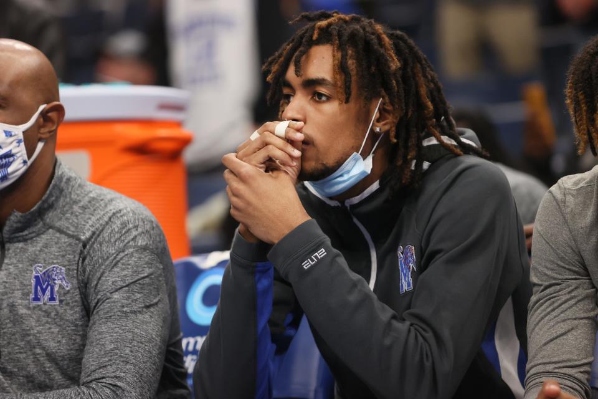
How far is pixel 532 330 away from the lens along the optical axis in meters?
3.95

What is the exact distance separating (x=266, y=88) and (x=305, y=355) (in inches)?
248

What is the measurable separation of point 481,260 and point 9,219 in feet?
4.53

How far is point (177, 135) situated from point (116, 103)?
337mm

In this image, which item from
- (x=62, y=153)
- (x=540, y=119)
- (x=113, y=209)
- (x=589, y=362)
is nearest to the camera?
(x=589, y=362)

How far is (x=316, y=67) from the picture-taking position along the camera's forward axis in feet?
14.4

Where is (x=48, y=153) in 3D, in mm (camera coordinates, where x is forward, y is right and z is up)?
(4734, -713, 130)

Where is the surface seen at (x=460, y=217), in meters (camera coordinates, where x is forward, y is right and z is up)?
(4.02, 0.39, -0.04)

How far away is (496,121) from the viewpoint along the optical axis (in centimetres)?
1199

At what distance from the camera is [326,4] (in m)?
11.7

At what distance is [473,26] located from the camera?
12336 millimetres

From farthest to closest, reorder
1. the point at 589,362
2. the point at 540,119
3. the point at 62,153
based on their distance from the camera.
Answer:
the point at 540,119 → the point at 62,153 → the point at 589,362

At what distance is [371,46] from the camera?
4.43m

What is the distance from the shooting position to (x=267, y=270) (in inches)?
166

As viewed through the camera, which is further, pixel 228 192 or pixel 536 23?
pixel 536 23

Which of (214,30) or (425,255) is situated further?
(214,30)

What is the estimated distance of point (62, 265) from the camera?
440 centimetres

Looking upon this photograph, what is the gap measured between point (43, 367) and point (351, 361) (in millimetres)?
980

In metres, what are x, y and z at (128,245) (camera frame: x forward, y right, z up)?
(4.39, -0.45, -0.12)

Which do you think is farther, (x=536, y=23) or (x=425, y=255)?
(x=536, y=23)

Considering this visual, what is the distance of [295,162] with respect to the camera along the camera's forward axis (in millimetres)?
4242

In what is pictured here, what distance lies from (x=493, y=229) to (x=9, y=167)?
4.50 ft

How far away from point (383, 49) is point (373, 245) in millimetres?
528
